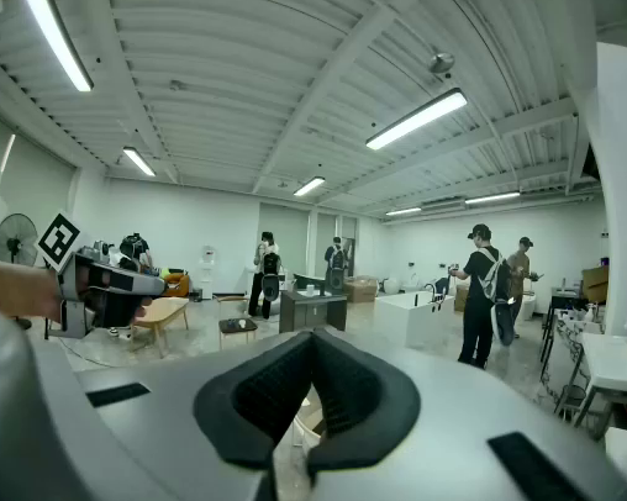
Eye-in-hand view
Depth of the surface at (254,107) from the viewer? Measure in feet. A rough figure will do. 6 feet.
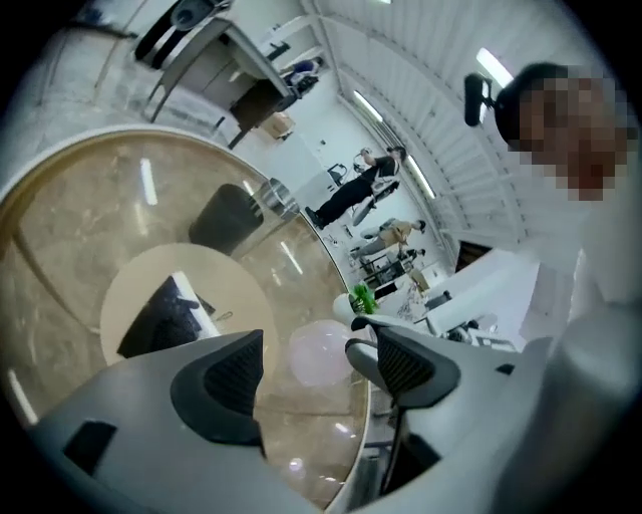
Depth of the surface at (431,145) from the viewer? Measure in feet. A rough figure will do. 8 feet.
